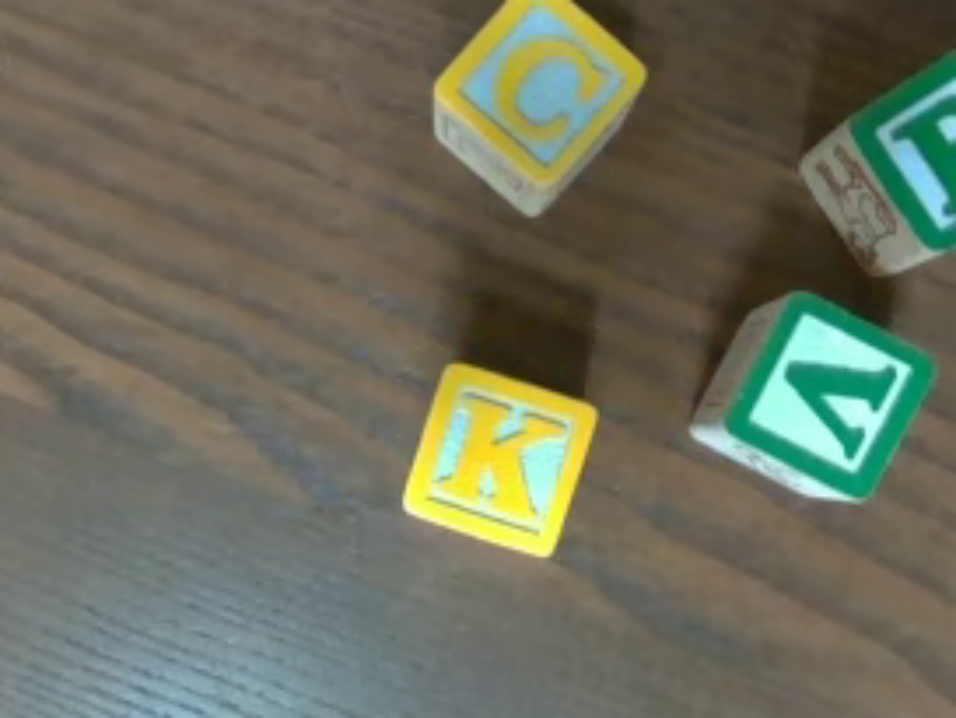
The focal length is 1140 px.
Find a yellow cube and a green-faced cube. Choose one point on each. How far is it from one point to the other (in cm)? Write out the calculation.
Yellow cube: at (506, 429), depth ≈ 21.4 cm
Green-faced cube: at (943, 159), depth ≈ 20.7 cm
Difference across the image ≈ 9.4 cm
Depth difference = 21.4 - 20.7 = 0.7 cm
Straight-line distance = √(difference across the image² + depth difference²) = √(9.4² + 0.7²) = 9.4 cm
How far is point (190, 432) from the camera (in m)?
0.250
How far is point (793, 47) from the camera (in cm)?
23.8
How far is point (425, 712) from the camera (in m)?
0.247
